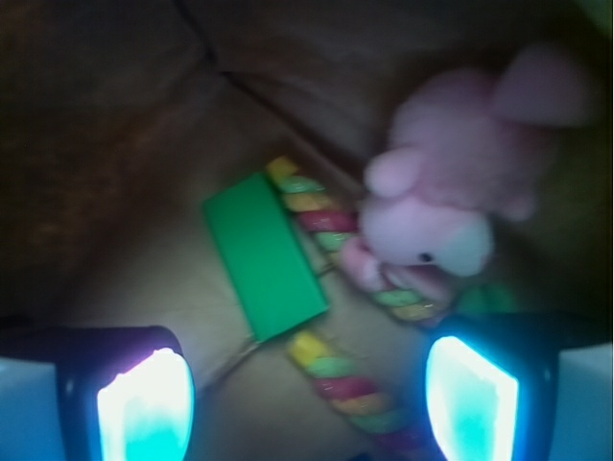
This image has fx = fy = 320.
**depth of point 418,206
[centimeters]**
about 9.5cm

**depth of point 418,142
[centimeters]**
about 9.2cm

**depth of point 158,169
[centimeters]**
about 15.5cm

